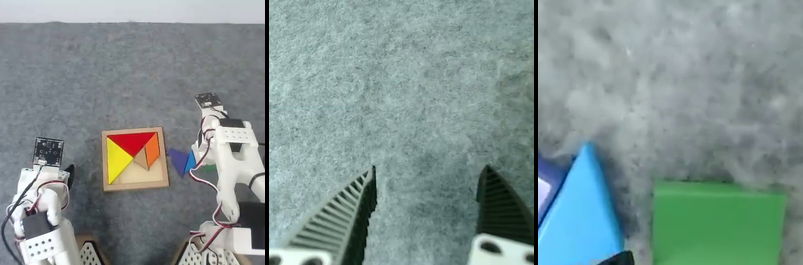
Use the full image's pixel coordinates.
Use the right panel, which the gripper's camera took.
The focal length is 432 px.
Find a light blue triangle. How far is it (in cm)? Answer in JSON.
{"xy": [573, 226], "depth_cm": 12.3}
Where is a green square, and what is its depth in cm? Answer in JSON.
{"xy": [715, 242], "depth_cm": 12.4}
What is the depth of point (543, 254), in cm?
12.7
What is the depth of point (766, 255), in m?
0.12
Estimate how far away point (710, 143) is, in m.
0.12
